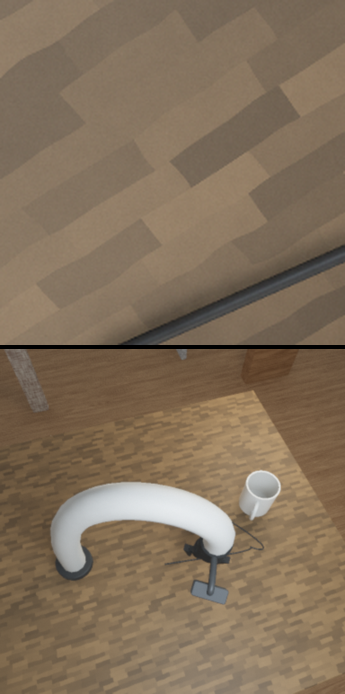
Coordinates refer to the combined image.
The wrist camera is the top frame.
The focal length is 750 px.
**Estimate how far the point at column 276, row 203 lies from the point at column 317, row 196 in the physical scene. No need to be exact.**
1 centimeter

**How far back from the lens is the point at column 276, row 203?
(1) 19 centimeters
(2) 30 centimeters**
1

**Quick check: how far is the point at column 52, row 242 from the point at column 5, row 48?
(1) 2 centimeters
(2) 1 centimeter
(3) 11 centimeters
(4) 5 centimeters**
4

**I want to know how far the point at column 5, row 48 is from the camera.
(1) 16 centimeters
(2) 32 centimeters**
1

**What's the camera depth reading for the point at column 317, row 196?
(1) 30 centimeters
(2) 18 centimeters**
2

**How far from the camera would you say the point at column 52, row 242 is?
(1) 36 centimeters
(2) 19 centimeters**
2

